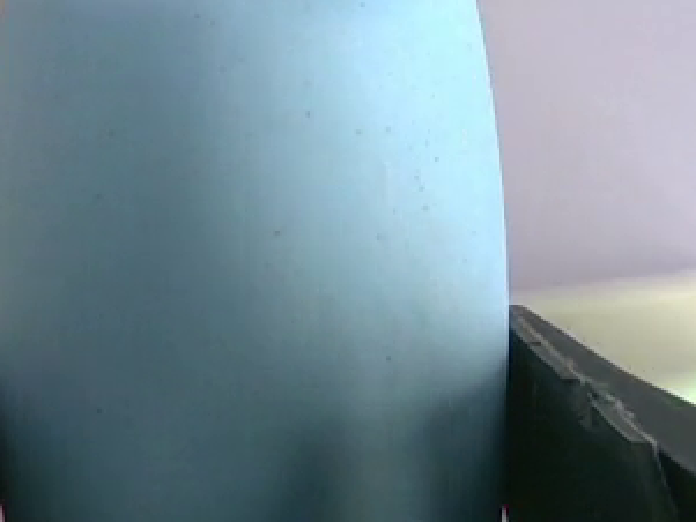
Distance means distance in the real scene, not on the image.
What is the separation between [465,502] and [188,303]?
4.5cm

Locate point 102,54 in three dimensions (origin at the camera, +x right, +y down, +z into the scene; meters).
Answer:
(-0.025, -0.021, 0.089)

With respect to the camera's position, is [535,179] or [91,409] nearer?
[91,409]

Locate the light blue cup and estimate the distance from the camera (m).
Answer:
[234, 342], 0.095 m

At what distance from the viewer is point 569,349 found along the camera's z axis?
0.395 feet

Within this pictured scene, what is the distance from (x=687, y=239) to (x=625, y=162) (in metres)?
0.076

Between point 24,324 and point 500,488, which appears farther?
point 500,488

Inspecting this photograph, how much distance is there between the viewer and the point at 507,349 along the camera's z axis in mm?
127

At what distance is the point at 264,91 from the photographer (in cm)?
8.9

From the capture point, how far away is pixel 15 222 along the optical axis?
0.101 metres

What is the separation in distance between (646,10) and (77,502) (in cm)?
70.3

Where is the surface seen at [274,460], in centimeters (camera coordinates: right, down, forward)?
(-0.8, 2.2, 10.0)

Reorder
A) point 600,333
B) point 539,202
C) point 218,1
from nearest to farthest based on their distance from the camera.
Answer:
point 218,1, point 600,333, point 539,202

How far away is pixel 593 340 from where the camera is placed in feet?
2.343

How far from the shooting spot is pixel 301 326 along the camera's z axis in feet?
0.315

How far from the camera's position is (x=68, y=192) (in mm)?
95

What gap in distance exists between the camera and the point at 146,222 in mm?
92
